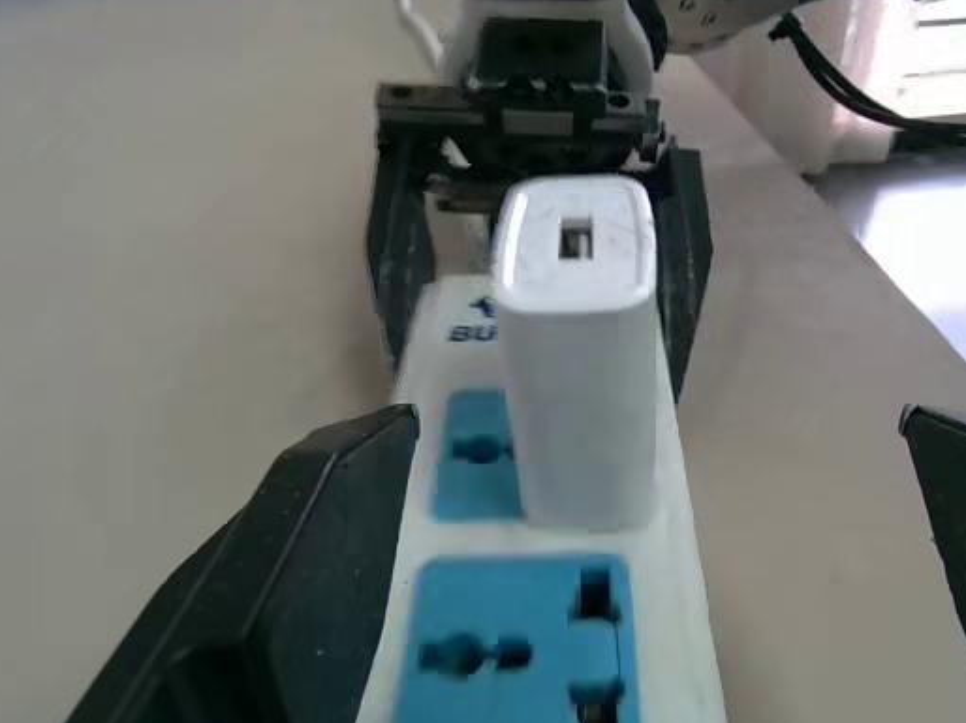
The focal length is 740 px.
The white charger located at [574, 278]: how wide? Tell me briefly.
Answer: Approximately 2.4 cm.
Before I go further, how long is the white charger located at [574, 278]? Tell me briefly.
Answer: Roughly 6.2 cm.
Could you estimate how far the white charger located at [574, 278] is from the camera? Tell me briefly.
Answer: About 11.1 cm.
